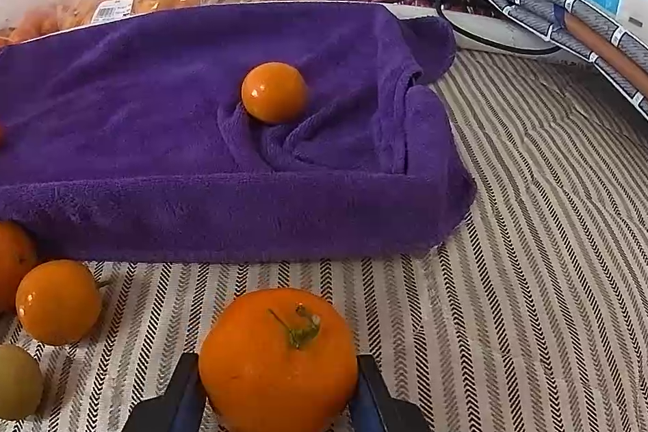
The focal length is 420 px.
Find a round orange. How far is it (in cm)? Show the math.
Pixel: (277, 356)
Opposite edges: (203, 383), (354, 350)
Apparent span = √((354 - 203)² + (383 - 350)²) = 155 px
Actual span ≈ 3.9 cm
Depth = focal length · actual span / apparent span = 420 · 3.9 / 155 = 10.6 cm
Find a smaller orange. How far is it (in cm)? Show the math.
Pixel: (274, 90)
Opposite edges: (241, 93), (307, 93)
Apparent span = 307 - 241 = 66 px
Actual span ≈ 3.4 cm
Depth = focal length · actual span / apparent span = 420 · 3.4 / 66 = 21.6 cm
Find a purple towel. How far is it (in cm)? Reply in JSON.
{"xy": [133, 152], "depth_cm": 21.5}
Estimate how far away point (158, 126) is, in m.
0.227
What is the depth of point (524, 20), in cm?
24.7
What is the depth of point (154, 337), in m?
0.148
